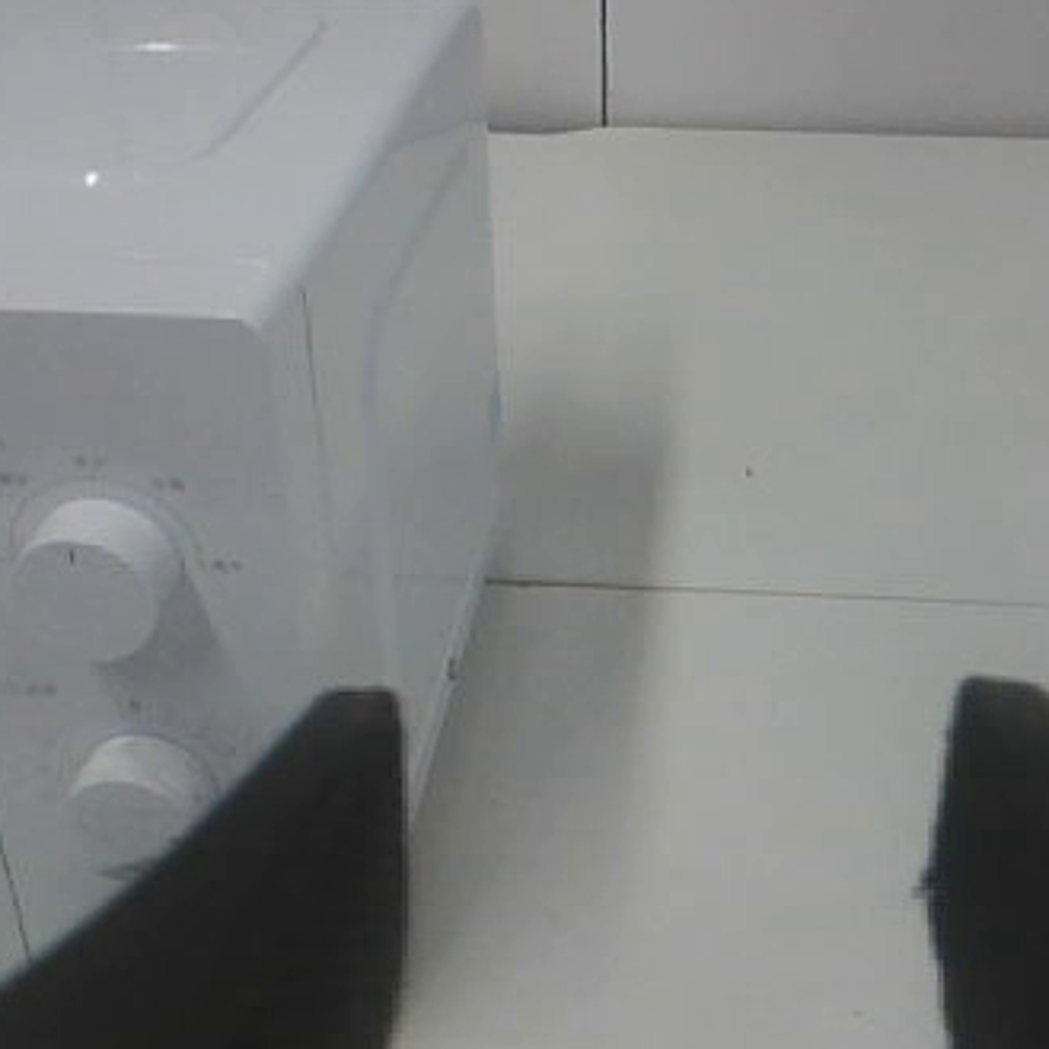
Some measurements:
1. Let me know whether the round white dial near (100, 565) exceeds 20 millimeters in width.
yes
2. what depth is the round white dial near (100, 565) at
379 millimeters
